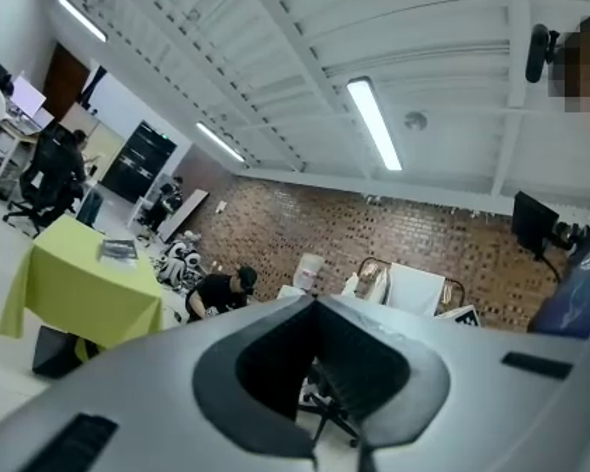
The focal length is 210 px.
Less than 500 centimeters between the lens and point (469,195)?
yes
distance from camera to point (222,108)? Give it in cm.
326.8
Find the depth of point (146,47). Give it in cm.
222.3
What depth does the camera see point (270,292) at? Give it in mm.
3332
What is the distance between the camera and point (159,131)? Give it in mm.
7379
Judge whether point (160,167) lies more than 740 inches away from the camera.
no
